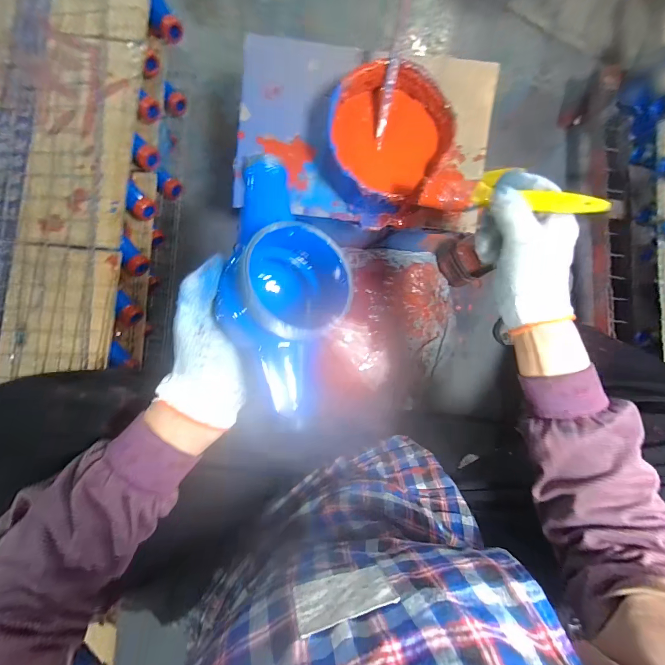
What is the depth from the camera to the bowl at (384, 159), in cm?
46.2
